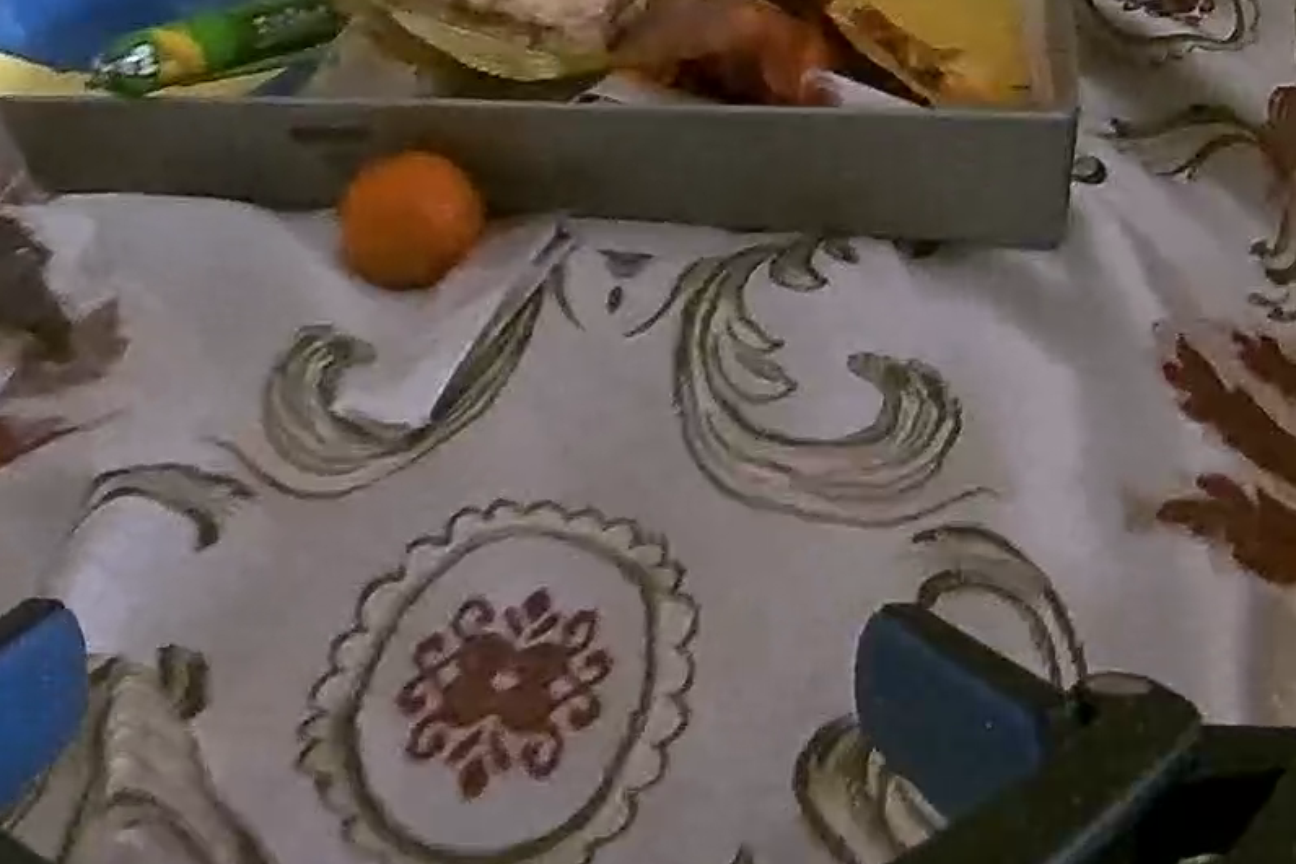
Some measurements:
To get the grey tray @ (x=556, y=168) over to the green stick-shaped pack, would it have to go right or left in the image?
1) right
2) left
2)

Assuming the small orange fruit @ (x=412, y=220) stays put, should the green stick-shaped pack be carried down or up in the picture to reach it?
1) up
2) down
2)

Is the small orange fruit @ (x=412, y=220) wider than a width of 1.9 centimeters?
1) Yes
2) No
1)

